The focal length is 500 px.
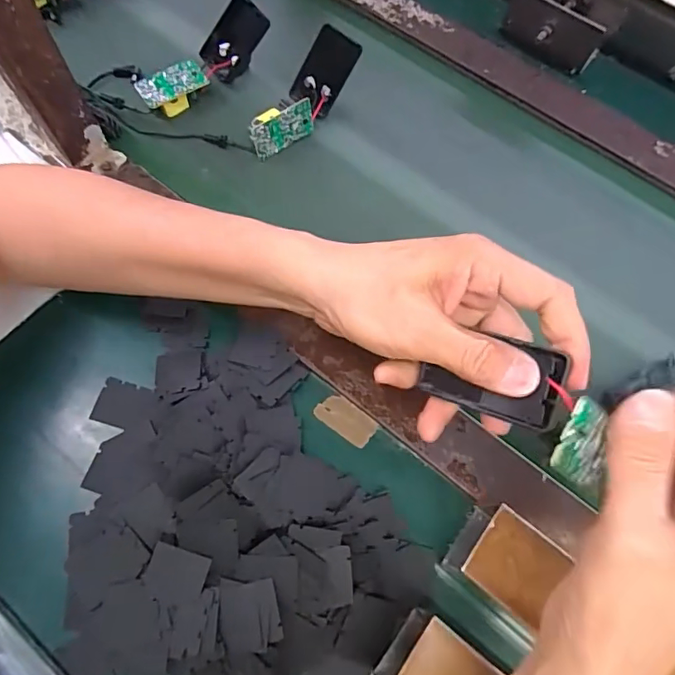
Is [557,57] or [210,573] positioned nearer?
[210,573]

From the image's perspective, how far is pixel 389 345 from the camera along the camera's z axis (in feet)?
0.854

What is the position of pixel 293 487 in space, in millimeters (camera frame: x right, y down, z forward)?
(-31, 102, 347)

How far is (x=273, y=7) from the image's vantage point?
0.550 meters

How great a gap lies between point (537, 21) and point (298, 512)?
1.729 feet

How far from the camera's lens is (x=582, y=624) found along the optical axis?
22.9 centimetres

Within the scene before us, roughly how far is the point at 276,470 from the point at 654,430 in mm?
222

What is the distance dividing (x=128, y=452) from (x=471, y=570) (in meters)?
0.247

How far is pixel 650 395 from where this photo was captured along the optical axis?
0.241 metres

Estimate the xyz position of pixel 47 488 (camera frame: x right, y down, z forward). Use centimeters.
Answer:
(-20.8, 10.7, 35.6)

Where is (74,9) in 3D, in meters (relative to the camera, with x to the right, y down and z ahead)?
(-0.287, -0.357, 0.524)

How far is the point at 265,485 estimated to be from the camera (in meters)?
0.344

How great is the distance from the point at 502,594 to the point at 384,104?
445mm

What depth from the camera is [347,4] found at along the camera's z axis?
0.556 metres

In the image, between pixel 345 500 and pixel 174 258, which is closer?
pixel 174 258

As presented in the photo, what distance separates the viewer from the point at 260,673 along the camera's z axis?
1.012ft

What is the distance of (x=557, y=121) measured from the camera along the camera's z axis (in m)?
0.509

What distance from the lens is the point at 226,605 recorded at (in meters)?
0.319

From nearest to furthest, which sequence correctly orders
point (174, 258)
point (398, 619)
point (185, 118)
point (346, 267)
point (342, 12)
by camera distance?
point (346, 267) → point (174, 258) → point (398, 619) → point (185, 118) → point (342, 12)

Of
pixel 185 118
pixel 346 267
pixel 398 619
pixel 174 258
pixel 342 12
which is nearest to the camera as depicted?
pixel 346 267

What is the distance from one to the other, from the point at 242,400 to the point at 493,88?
411mm

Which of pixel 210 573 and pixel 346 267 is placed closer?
pixel 346 267

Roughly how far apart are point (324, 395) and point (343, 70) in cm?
31.0
